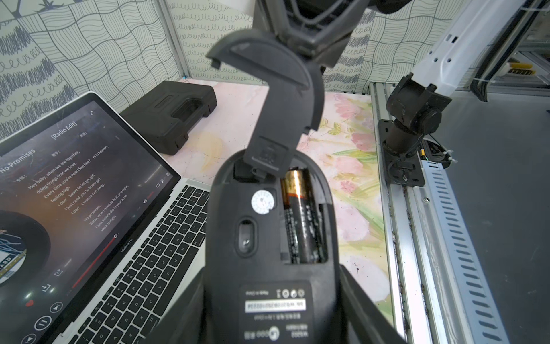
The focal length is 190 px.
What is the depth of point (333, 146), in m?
0.48
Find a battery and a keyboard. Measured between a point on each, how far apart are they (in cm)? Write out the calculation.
Battery: at (298, 202), depth ≈ 8.6 cm
Keyboard: at (130, 310), depth ≈ 27.7 cm
Offset in the image plane ≈ 27.8 cm
Depth offset = 27.7 − 8.6 = 19.1 cm
Total distance = √(offset in the image plane² + depth offset²) = √(27.8² + 19.1²) = 33.7 cm
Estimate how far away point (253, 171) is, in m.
0.09
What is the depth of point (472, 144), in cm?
45.0
